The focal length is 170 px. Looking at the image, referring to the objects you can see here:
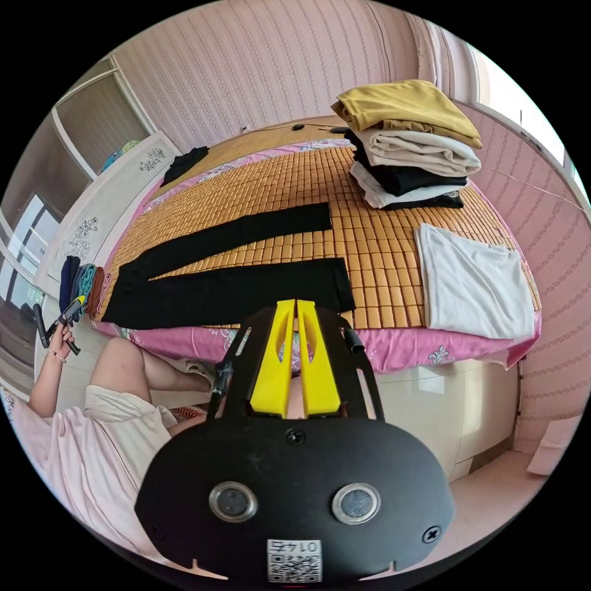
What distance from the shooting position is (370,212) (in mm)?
422

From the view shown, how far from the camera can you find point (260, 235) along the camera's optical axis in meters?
0.470

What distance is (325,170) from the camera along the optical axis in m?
0.571

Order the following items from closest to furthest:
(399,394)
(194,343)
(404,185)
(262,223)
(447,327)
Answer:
(447,327), (404,185), (194,343), (262,223), (399,394)

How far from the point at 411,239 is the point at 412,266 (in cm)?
8.8

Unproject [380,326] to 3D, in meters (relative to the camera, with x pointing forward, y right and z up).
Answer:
(0.303, 0.158, -0.046)

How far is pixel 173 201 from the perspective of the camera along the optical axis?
0.845m

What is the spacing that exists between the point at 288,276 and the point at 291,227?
0.162 m

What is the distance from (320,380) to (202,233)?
0.675 metres

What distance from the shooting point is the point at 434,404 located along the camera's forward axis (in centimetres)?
63.1

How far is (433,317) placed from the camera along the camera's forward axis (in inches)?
10.26

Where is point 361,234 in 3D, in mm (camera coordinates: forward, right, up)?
(400, 163, 172)

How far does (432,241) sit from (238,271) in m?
0.495

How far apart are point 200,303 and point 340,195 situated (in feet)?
1.738

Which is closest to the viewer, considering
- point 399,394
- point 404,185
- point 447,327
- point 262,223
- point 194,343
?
point 447,327

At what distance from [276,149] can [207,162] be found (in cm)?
72.4

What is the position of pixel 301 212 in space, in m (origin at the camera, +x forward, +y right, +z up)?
(0.475, 0.014, 0.269)

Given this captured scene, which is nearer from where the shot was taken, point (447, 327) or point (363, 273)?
point (447, 327)

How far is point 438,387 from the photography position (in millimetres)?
661

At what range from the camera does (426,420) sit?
0.612m

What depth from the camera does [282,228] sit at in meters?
0.461

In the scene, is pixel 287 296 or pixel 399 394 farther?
pixel 399 394

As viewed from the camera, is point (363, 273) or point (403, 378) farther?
point (403, 378)
